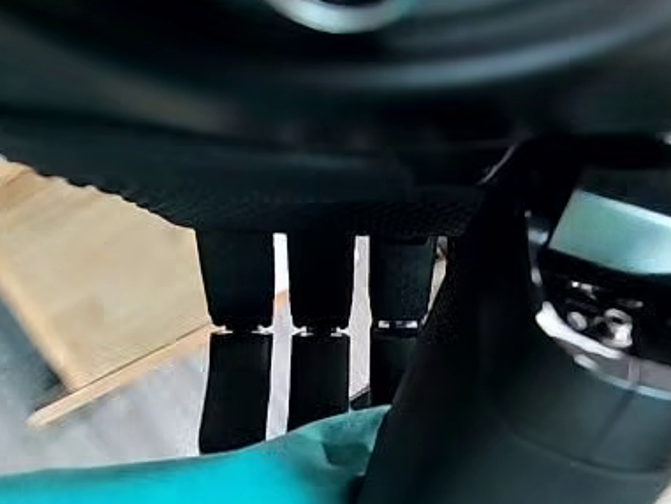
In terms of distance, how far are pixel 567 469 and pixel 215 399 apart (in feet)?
0.38

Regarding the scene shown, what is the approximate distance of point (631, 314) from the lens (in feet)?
0.20

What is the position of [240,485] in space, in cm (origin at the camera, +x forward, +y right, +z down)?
(9.0, -1.7, 4.1)

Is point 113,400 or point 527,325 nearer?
point 527,325

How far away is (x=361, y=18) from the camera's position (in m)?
0.05

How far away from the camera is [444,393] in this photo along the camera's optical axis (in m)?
0.07

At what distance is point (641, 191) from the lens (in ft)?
0.20

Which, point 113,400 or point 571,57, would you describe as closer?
point 571,57

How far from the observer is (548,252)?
0.206 ft

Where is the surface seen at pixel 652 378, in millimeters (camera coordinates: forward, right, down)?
(55, 35, 14)

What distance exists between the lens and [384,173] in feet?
0.23

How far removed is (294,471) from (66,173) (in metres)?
0.06

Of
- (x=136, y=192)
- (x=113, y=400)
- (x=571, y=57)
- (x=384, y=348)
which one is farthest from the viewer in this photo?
(x=113, y=400)

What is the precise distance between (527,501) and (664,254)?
35 millimetres

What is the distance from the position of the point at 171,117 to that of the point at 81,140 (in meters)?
0.01

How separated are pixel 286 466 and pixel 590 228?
6.3 cm

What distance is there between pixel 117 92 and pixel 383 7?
2.9 cm

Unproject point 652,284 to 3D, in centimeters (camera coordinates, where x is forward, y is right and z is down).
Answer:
(6.4, 3.9, 0.4)

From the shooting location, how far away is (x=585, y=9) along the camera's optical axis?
5.0cm

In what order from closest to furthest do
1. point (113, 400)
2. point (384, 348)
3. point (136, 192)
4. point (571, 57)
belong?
1. point (571, 57)
2. point (136, 192)
3. point (384, 348)
4. point (113, 400)

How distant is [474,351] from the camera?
6.3 cm

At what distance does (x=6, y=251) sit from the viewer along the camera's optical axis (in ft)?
3.00

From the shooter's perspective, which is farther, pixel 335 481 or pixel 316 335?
pixel 316 335
